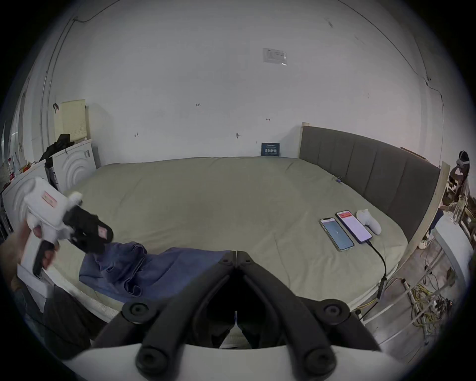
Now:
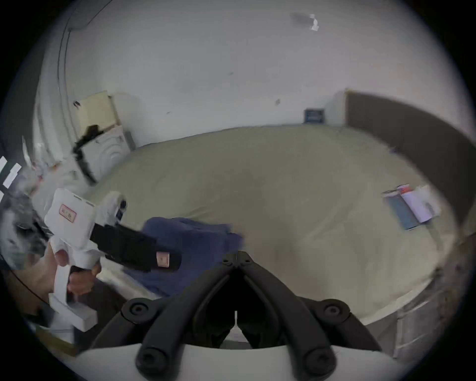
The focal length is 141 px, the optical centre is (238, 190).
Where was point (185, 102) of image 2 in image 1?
[153, 126]
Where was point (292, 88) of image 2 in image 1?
[251, 123]
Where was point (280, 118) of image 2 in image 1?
[238, 150]
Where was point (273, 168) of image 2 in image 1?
[222, 199]
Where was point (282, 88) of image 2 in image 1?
[242, 123]
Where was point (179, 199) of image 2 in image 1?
[141, 222]
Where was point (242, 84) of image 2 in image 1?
[207, 116]
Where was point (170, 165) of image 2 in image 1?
[134, 189]
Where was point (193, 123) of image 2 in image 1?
[158, 148]
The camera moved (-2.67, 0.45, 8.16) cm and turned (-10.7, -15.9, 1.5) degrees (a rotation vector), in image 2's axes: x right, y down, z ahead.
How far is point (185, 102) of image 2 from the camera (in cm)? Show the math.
Same point in image 1: (153, 126)
Lens distortion: too large to triangulate
Estimated depth ≈ 104.3 cm
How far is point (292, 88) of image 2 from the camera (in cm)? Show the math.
Same point in image 1: (251, 123)
Lens distortion: too large to triangulate
Estimated depth ≈ 84.2 cm
